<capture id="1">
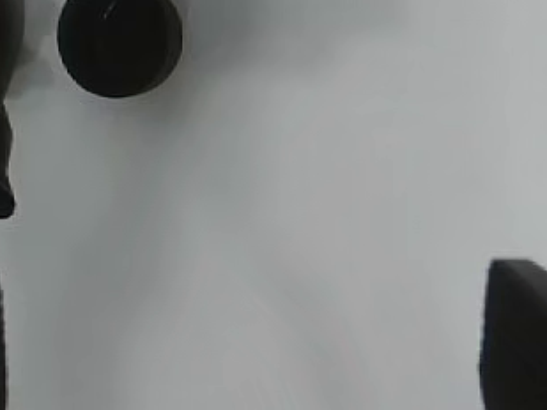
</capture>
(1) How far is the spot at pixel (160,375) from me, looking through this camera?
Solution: It's 40.4 centimetres away.
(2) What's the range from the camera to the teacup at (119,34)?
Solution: The camera is 37.5 centimetres from the teacup at (119,34).
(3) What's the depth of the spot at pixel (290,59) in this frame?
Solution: I'd estimate 36.9 centimetres.
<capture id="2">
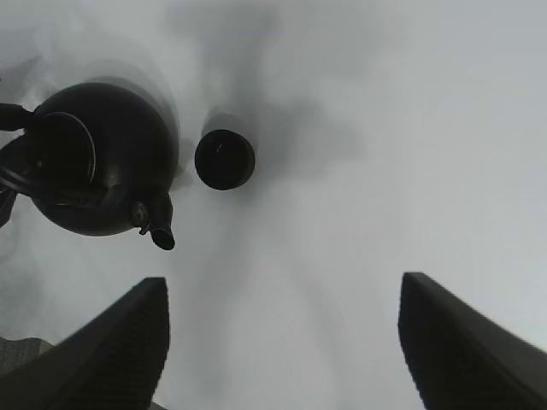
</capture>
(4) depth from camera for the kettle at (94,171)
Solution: The camera is 33.8 centimetres from the kettle at (94,171).
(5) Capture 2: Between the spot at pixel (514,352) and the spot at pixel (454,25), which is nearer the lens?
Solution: The spot at pixel (514,352) is nearer the lens.
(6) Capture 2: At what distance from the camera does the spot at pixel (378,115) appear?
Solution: Looks like 35.2 centimetres.
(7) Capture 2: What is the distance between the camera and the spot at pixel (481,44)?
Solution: Maybe 32.7 centimetres.
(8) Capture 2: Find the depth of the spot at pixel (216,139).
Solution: Roughly 37.5 centimetres from the viewpoint.
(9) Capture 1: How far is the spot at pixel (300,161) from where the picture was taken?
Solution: 37.4 centimetres from the camera.
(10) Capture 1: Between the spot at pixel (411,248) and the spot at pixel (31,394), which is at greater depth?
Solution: It would be the spot at pixel (31,394).
